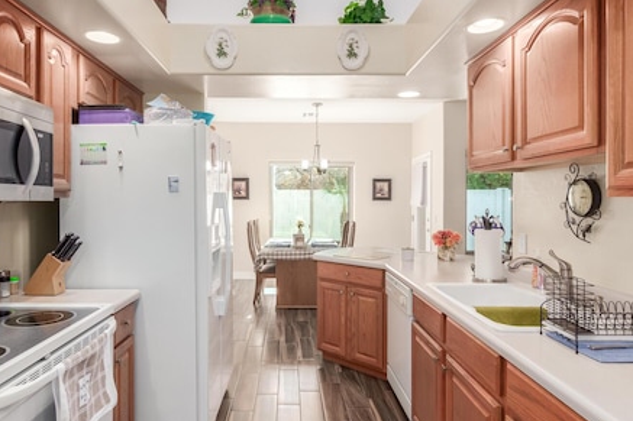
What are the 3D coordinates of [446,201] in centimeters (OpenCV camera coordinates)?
(154, -11, 556)

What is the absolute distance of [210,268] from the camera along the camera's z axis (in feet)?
8.09

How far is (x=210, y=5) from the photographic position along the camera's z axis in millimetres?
3486

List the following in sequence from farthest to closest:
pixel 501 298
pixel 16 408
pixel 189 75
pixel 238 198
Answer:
1. pixel 238 198
2. pixel 189 75
3. pixel 501 298
4. pixel 16 408

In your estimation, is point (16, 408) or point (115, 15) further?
point (115, 15)

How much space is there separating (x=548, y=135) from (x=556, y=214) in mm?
764

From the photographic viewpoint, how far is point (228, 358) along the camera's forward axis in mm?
3071

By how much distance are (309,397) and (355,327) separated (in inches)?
25.3

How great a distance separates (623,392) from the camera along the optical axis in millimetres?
1153

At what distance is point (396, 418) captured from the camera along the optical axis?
291cm

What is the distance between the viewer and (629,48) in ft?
4.69

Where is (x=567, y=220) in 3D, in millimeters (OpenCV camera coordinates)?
(1239, 49, 2354)

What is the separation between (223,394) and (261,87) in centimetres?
218

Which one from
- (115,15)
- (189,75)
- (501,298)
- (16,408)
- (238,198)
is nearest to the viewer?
(16,408)

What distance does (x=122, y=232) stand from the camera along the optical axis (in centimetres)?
237

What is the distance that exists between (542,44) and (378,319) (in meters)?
2.13

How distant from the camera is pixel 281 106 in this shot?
6.48m

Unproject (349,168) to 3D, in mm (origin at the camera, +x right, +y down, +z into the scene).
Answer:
(566, -739, 8052)

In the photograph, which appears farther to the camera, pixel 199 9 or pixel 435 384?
pixel 199 9

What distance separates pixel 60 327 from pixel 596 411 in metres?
1.69

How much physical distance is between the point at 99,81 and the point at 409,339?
2.43m

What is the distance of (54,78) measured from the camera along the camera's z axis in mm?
2148

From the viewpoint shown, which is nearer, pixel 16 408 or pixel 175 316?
pixel 16 408
